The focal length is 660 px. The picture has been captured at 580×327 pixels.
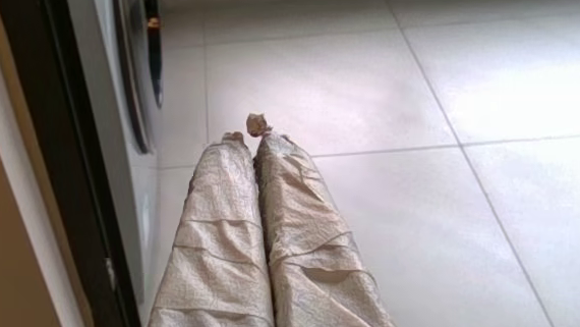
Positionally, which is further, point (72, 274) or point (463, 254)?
point (463, 254)

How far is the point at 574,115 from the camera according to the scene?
5.447 ft

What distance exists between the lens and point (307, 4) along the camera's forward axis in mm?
2072

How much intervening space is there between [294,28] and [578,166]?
864 mm

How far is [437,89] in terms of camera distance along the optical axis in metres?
1.742

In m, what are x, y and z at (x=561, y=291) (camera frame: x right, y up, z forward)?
(0.492, -0.238, 1.277)

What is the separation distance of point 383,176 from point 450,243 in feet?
0.729

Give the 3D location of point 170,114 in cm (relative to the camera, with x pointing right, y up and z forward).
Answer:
(-31.5, 12.7, 169.2)

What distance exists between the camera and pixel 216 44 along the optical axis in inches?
75.94

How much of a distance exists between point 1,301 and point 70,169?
15.6 centimetres

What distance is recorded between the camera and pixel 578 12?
1.991 m

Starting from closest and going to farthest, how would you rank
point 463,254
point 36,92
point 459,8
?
point 36,92
point 463,254
point 459,8

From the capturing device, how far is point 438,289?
1.274 meters

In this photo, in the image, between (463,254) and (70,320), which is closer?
(70,320)

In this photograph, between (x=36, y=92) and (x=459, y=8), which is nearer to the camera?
(x=36, y=92)

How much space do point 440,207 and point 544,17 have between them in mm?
840

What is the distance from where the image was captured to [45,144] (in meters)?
0.629

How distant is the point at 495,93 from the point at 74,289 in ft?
4.148

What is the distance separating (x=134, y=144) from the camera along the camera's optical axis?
1118 mm

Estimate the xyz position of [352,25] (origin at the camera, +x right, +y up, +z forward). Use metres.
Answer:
(0.173, 0.399, 1.981)

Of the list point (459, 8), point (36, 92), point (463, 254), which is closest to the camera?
point (36, 92)

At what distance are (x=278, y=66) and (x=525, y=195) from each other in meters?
0.723

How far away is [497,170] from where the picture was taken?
151.7 centimetres
